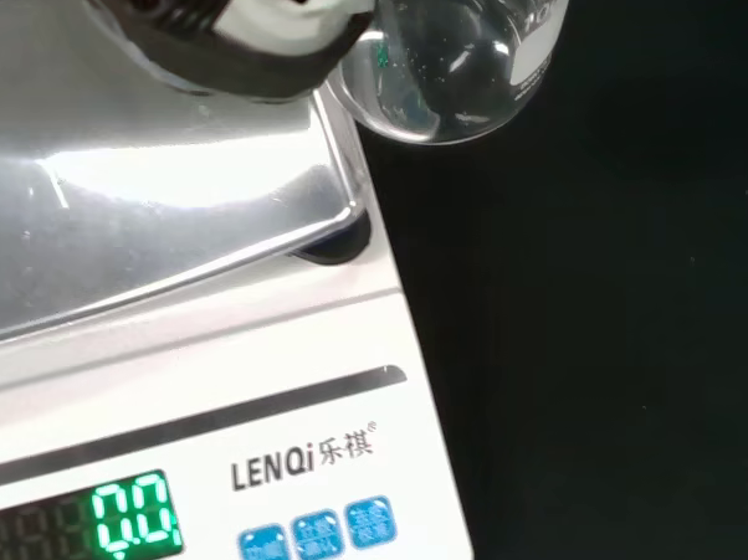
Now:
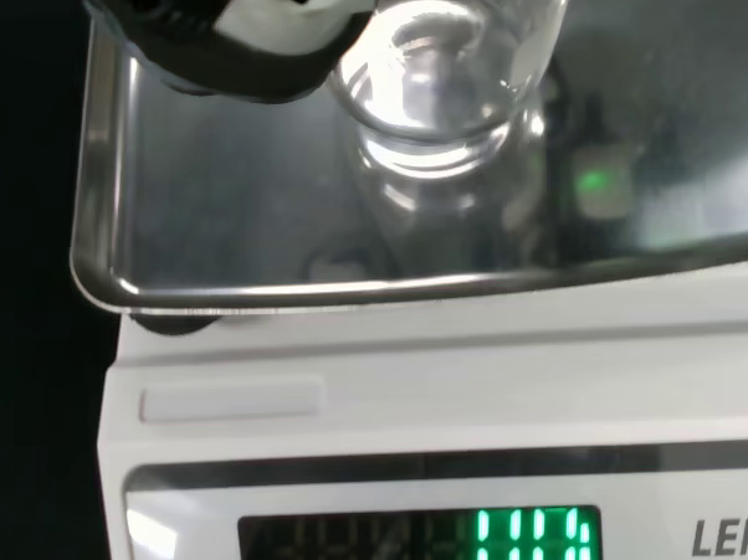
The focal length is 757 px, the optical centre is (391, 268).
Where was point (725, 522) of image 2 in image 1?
[250, 461]
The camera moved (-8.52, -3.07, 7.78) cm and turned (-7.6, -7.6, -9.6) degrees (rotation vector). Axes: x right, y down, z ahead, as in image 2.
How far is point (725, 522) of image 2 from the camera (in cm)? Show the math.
Match in image 1: (250, 461)
Lens distortion: small
With the camera's turn undone = (250, 461) rotated by (7.6, 7.6, 9.6) degrees = (333, 338)
Shift in x = 333 - 725 = -392 px
Pixels from centre = 333 - 391 = -58 px
Depth = (focal length · move right - pixels from centre · move ahead) / shift = (757 · (-8.52) - (-58) · 7.78) / (-392) = (-6449.64 - (-451.24)) / (-392) = -5998.4 / (-392) = 15.3 cm
